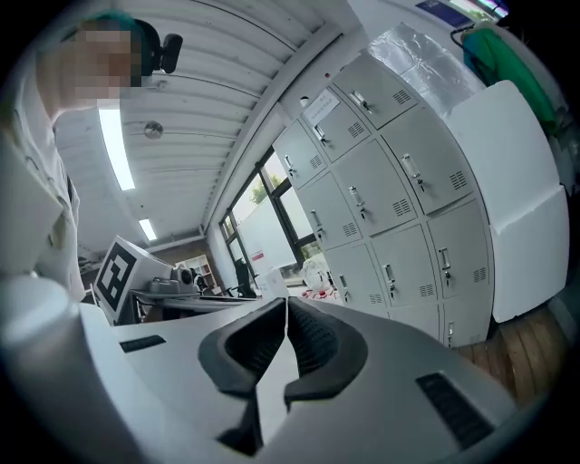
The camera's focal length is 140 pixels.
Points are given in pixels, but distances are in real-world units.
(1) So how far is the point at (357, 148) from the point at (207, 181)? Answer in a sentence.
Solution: They're about 2.84 m apart.
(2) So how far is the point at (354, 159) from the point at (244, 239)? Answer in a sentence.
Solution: They're about 3.03 m apart.
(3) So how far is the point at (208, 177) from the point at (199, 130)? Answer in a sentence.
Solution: They're about 1.12 m apart.
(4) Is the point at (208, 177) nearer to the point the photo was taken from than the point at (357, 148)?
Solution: no
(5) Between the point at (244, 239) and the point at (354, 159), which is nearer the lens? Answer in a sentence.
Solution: The point at (354, 159) is closer to the camera.
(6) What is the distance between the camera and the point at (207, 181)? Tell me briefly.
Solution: Looks like 2.53 m.
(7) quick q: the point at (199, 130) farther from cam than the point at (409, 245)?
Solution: yes
